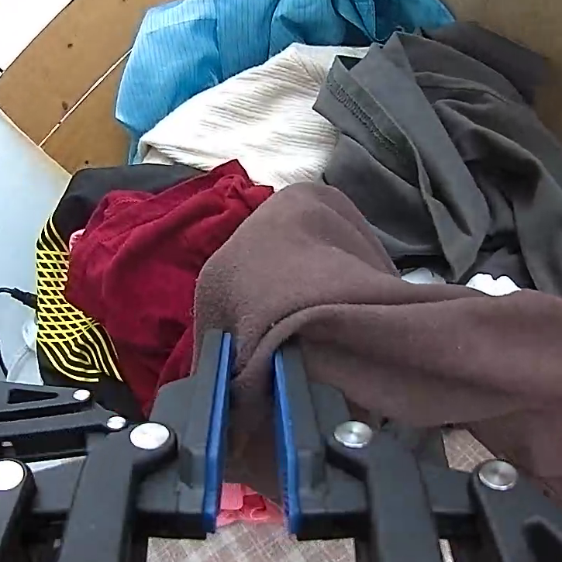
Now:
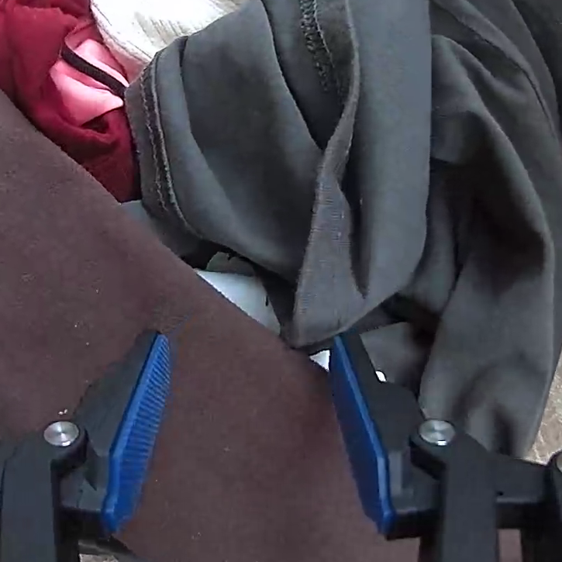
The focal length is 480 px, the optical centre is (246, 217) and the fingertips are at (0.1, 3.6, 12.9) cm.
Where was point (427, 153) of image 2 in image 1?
[461, 160]
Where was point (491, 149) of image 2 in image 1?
[489, 141]
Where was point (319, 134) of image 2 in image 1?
[412, 181]
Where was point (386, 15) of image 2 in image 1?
[408, 110]
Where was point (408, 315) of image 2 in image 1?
[500, 243]
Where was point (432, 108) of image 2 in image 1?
[451, 139]
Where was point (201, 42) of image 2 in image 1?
[332, 169]
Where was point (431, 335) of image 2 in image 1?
[517, 245]
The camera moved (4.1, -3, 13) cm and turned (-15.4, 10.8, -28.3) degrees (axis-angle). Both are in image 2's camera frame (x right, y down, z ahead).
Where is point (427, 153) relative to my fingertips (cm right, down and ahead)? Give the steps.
Same point in image 1: (461, 160)
Lens distortion: too large to triangulate
Estimated depth: about 12.9 cm
Right of the camera: about 5.2 cm
Down from the camera: about -1.8 cm
From the fingertips = (right, down, depth) - fingertips = (5.2, -1.8, 12.9) - (0.1, 3.6, 12.9) = (5.1, -5.4, 0.0) cm
Between the fingers? no
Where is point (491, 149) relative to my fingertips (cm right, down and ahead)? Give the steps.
Same point in image 1: (489, 141)
Lens distortion: too large to triangulate
Estimated depth: about 12.7 cm
Right of the camera: about 7.2 cm
Down from the camera: about -2.0 cm
From the fingertips = (right, down, depth) - fingertips = (7.2, -2.0, 12.7) - (0.1, 3.6, 12.9) = (7.1, -5.6, -0.2) cm
Between the fingers? no
